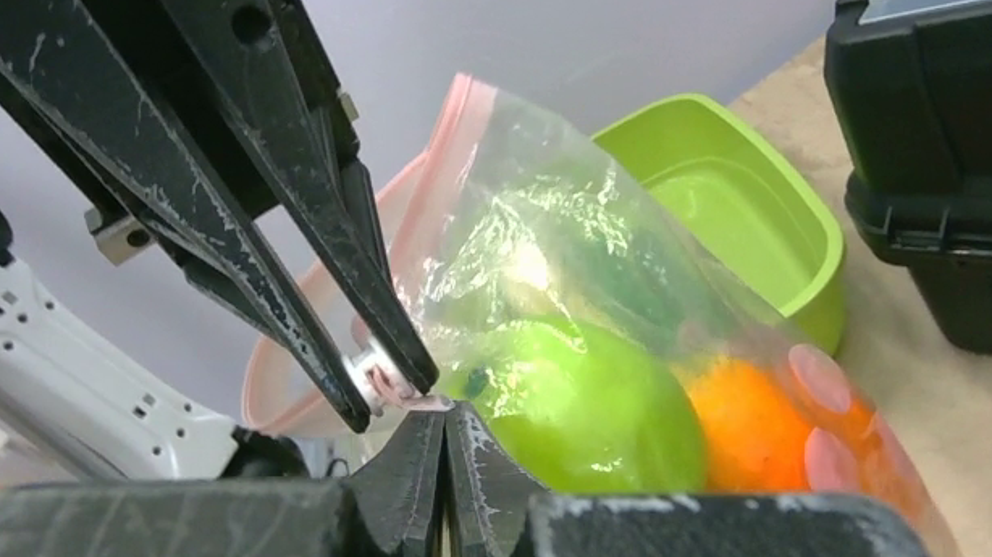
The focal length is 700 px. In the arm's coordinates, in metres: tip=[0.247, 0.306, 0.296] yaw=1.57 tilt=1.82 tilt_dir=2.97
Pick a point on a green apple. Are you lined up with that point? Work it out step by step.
Green apple: at (582, 407)
Spot straight below the gripper: below the picture
Offset right in the picture ~ 0.018 m
Offset up in the picture ~ 0.027 m
Picture right, in the arm's axes = (cos(yaw), sin(yaw)) = (cos(1.57), sin(1.57)) = (0.001, 1.000)
Picture up, in the arm's axes = (-sin(yaw), cos(yaw)) = (-1.000, 0.001)
Move = offset right * picture right + offset up * picture up = 0.018 * (0.001, 1.000) + 0.027 * (-1.000, 0.001) = (-0.027, 0.018) m
Goal = tip + move = (0.247, 0.306) + (-0.027, 0.018) = (0.220, 0.324) m
Distance to move = sqrt((-0.027)**2 + 0.018**2) = 0.032 m
Lined up (within 0.02 m)? 0.032 >= 0.02, so no
